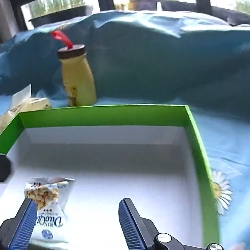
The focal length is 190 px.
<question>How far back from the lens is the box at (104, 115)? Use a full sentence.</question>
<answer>The camera is separated from the box at (104, 115) by 27.3 cm.</answer>
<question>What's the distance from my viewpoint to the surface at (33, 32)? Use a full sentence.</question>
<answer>Along the camera's viewing axis, the surface at (33, 32) is 53.8 cm out.</answer>
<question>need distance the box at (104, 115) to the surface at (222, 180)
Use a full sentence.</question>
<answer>The vector from the box at (104, 115) to the surface at (222, 180) has a length of 19.6 cm.</answer>
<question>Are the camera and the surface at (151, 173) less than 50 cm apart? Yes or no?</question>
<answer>Yes</answer>
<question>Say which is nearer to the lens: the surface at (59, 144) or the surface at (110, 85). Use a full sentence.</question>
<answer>For the surface at (59, 144) versus the surface at (110, 85), closer to the camera is the surface at (59, 144).</answer>
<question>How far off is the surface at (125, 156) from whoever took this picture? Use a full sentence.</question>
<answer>Along the camera's viewing axis, the surface at (125, 156) is 27.9 cm out.</answer>
